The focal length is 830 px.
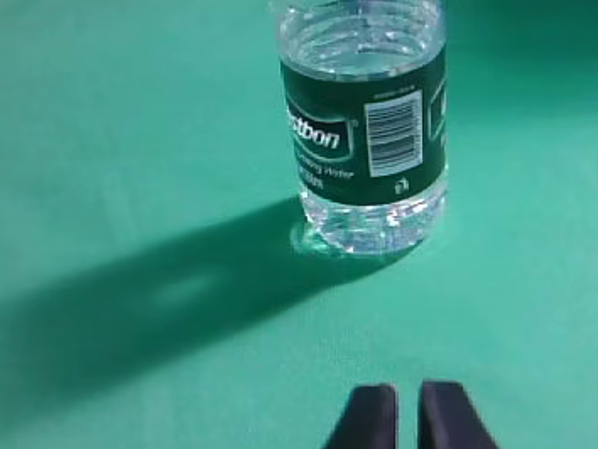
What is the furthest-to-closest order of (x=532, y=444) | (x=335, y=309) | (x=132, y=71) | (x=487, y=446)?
1. (x=132, y=71)
2. (x=335, y=309)
3. (x=532, y=444)
4. (x=487, y=446)

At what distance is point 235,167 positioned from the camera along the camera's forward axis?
397mm

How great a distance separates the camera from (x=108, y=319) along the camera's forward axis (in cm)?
33.0

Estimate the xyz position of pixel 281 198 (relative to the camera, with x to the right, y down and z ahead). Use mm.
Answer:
(-8, -12, 374)

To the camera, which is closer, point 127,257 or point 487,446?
point 487,446

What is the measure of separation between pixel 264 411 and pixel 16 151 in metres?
0.22

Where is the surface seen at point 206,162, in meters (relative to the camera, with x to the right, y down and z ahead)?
(-0.043, -0.029, 0.404)

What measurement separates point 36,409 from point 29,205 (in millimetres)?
123

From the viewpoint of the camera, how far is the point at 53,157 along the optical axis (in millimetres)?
423

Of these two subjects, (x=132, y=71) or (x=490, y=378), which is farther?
(x=132, y=71)

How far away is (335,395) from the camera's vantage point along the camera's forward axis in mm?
285

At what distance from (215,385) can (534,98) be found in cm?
22.3

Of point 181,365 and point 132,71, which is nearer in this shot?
point 181,365

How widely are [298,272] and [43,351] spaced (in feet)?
0.32

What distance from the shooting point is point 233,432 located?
280 millimetres

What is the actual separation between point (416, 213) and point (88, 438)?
141 mm

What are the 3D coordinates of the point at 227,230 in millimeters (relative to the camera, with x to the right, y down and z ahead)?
(-30, 3, 363)

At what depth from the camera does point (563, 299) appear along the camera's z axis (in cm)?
30.3

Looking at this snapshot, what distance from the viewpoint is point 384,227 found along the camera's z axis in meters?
0.32

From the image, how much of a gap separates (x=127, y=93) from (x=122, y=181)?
0.08 m

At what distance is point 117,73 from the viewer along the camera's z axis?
0.48 m

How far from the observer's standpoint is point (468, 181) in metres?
0.36

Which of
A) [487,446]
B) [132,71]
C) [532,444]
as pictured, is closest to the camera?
[487,446]
